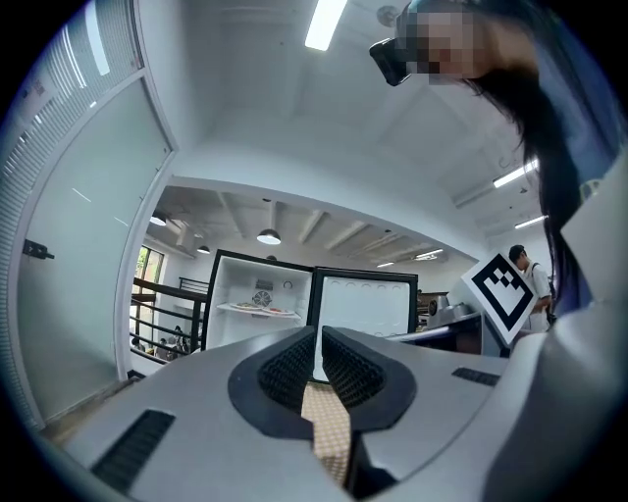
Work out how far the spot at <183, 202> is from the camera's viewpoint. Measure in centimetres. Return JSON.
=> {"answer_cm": 347.4}
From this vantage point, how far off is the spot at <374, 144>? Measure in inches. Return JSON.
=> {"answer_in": 90.6}
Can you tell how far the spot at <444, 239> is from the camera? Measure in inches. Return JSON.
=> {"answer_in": 93.6}
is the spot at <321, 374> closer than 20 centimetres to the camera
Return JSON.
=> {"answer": false}
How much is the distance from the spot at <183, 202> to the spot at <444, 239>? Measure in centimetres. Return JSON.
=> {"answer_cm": 669.9}
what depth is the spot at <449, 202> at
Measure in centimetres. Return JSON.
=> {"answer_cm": 283.7}
